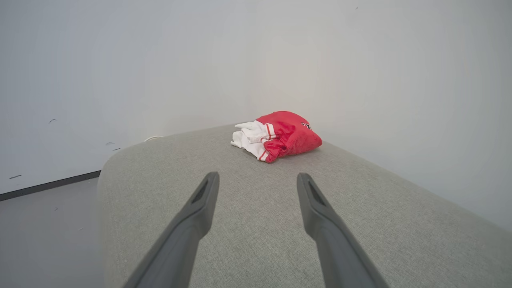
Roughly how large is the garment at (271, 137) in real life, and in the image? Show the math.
Real size: about 16.2 cm
Edge pixels: (239, 147), (310, 126)
Apparent size = sqrt((310 - 239)^2 + (147 - 126)^2) = 74 px
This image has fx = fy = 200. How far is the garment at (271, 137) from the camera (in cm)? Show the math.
Depth = focal length * real size / apparent size = 200 * 16.2 / 74 = 43.8 cm
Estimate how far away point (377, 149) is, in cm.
57.7
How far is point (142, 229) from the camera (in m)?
0.271
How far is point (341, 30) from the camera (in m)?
0.572
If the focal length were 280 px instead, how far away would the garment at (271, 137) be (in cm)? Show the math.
Depth = focal length * real size / apparent size = 280 * 16.2 / 74 = 61.3 cm
